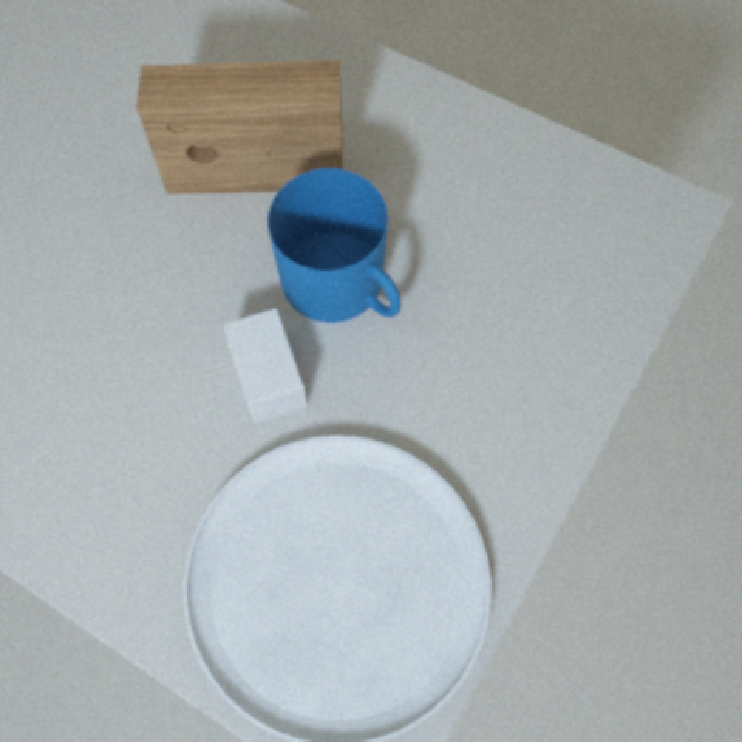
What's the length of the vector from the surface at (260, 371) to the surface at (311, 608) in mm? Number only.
188

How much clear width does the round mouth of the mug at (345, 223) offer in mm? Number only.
95

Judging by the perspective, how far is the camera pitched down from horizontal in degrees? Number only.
66

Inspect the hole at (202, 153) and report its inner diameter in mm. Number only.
29

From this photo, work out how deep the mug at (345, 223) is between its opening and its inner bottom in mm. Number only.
92

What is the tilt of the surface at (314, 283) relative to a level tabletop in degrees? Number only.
88

